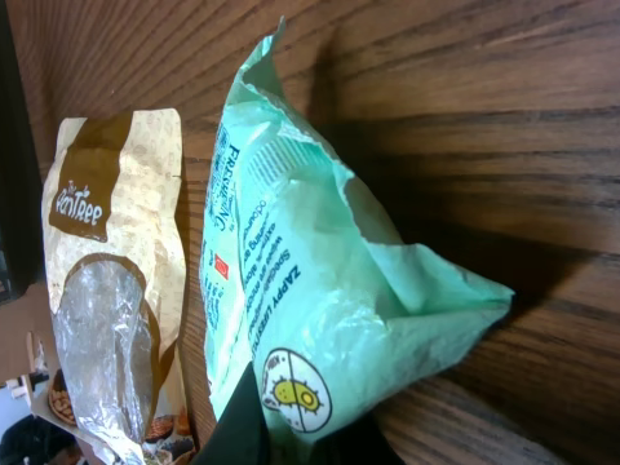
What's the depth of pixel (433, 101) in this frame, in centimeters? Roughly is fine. About 8 centimeters from the camera.
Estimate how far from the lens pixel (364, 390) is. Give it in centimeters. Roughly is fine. About 6 centimeters.
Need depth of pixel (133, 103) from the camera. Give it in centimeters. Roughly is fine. 20 centimeters, roughly.
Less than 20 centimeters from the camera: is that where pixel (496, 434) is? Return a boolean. True
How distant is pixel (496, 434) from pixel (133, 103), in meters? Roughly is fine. Straight line: 0.20 meters.
